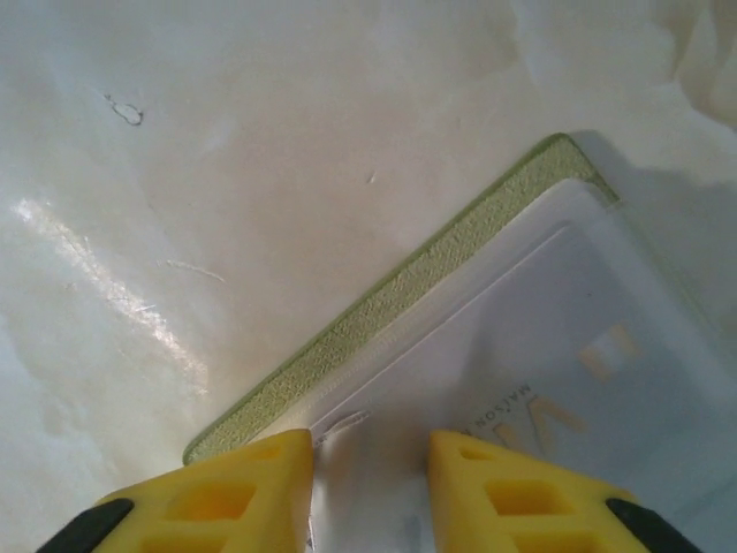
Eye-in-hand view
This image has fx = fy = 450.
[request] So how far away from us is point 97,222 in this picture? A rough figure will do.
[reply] ~0.09 meters
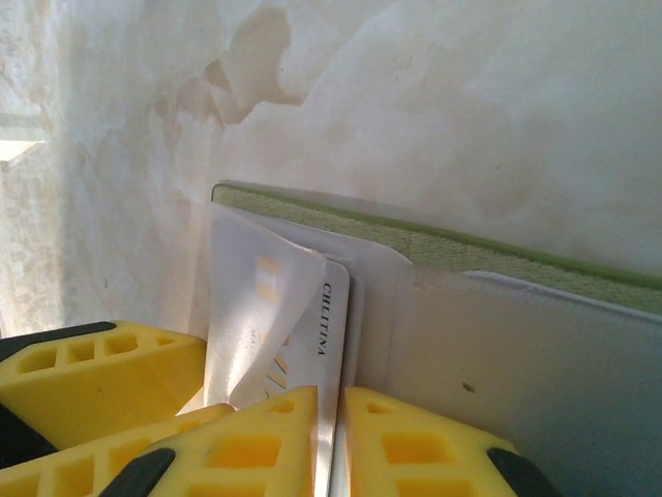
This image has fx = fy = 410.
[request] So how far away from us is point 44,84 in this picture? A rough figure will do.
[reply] ~0.24 meters
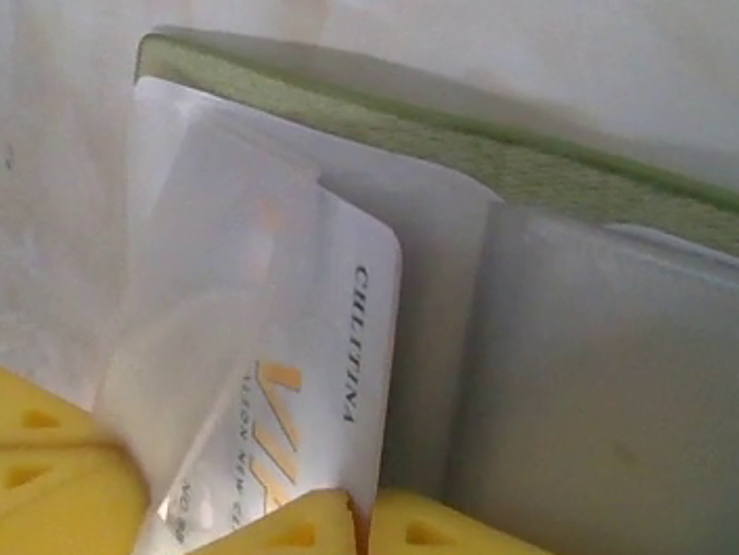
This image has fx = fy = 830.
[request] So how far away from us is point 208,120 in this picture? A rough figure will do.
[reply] ~0.12 meters
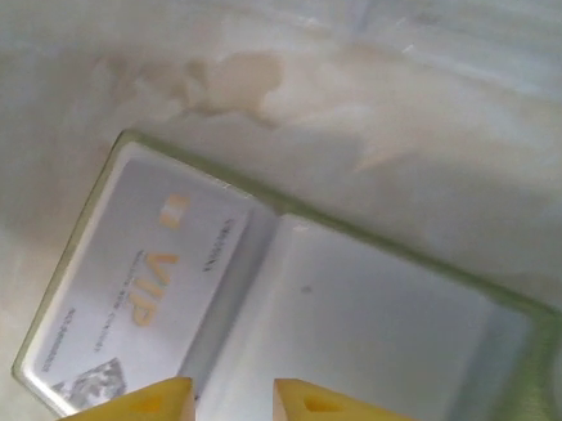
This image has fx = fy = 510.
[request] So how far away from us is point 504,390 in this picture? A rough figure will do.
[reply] ~0.14 meters
